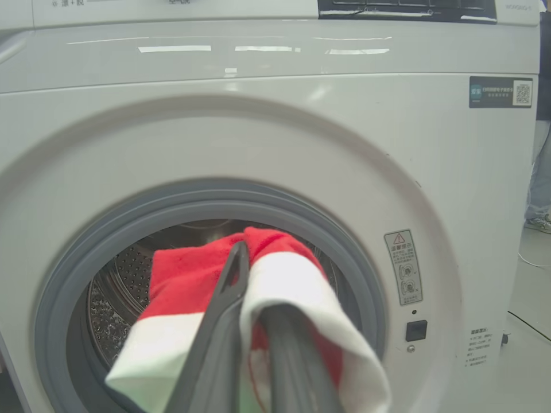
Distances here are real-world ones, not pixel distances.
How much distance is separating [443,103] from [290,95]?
0.375ft

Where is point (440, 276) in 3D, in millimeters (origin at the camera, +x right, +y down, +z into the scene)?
(147, 63, 264)

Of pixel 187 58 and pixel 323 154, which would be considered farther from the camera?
pixel 323 154

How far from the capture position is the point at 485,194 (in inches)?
9.55

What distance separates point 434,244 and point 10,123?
0.328 m

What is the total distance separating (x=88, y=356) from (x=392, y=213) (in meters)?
0.315

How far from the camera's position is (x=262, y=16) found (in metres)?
0.171

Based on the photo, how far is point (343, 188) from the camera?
0.228 metres

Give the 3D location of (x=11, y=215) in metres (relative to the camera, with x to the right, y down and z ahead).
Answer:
(-0.185, 0.007, 0.175)

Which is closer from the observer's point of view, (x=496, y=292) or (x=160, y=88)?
(x=160, y=88)

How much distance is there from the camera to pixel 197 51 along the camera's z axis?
168 millimetres

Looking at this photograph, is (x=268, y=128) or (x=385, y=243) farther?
(x=385, y=243)

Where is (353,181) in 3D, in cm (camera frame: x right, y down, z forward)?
(6.1, -1.9, 22.8)

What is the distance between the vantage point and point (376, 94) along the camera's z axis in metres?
0.200

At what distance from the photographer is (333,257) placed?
0.238 metres

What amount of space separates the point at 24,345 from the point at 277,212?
0.230 metres

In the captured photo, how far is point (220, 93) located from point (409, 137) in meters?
0.141

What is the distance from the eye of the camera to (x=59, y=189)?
18.0 cm

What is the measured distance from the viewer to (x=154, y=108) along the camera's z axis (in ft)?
0.573

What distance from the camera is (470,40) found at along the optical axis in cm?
20.3

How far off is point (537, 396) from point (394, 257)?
821 mm
